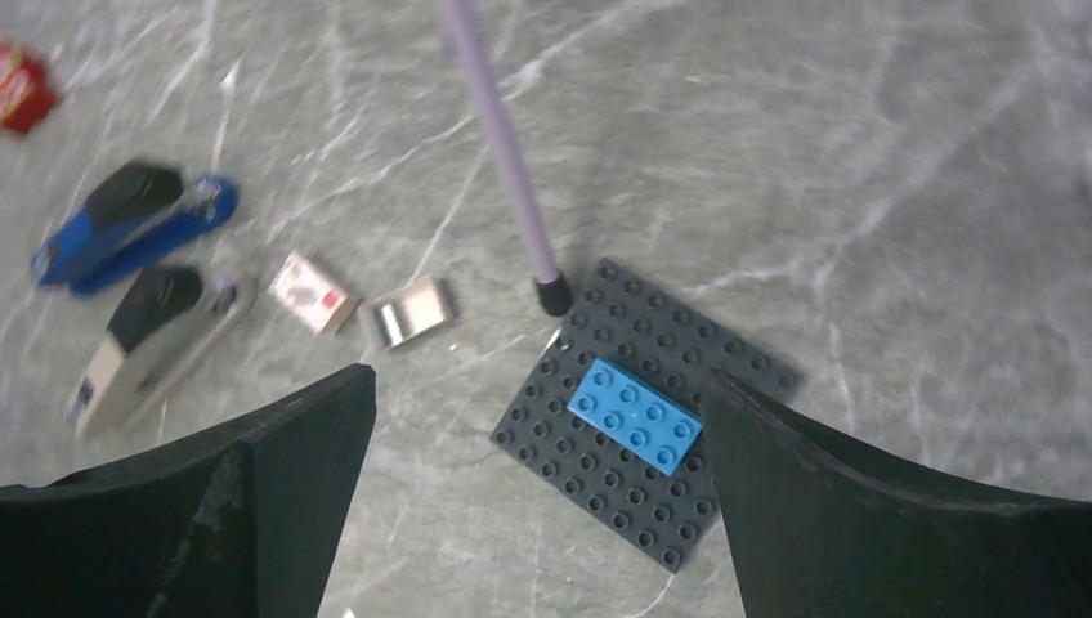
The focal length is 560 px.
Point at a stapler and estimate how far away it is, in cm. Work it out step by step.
Location: (142, 215)
Endpoints: (32, 272), (211, 173)
Size in the image = sqrt((211 - 32)^2 + (272 - 173)^2) = 205 px
Physical size ≈ 13.8 cm
Distance = focal length * physical size / size in the image = 560 * 13.8 / 205 = 37.7 cm
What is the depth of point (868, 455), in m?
0.09
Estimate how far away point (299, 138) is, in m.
0.39
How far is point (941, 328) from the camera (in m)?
0.29
